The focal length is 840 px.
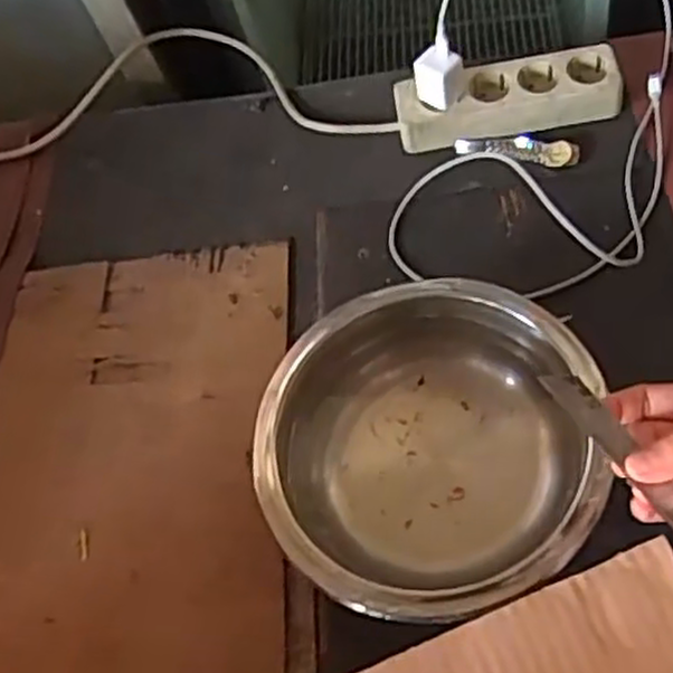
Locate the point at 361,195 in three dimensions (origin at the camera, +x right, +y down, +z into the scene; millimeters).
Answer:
(25, -126, 740)

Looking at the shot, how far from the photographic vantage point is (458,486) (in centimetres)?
57.9

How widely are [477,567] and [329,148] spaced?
0.403 meters

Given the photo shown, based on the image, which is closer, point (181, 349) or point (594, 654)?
point (594, 654)

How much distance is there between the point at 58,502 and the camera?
2.077 feet

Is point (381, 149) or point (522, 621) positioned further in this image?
point (381, 149)

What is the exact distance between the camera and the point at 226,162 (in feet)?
2.552

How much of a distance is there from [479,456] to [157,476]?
23.5 cm

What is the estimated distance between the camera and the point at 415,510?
57.8 centimetres

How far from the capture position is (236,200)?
30.71 inches

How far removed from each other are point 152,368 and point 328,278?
15.5cm

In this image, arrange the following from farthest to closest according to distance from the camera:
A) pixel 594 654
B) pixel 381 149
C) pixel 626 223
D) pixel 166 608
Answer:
pixel 381 149 > pixel 626 223 > pixel 166 608 > pixel 594 654

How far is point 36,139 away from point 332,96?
283 mm

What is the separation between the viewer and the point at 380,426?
0.608 metres

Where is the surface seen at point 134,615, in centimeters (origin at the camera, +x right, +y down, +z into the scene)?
(-13.0, 18.4, 59.3)

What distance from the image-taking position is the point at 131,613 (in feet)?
1.951

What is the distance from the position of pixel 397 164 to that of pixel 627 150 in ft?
0.674

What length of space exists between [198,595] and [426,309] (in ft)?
0.821

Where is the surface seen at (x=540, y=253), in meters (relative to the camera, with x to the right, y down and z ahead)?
(0.171, -0.070, 0.678)

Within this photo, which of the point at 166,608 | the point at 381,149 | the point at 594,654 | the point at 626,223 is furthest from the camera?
the point at 381,149

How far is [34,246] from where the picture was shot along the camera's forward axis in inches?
31.49

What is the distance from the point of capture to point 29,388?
0.680m

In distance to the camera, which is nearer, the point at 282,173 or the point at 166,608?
the point at 166,608
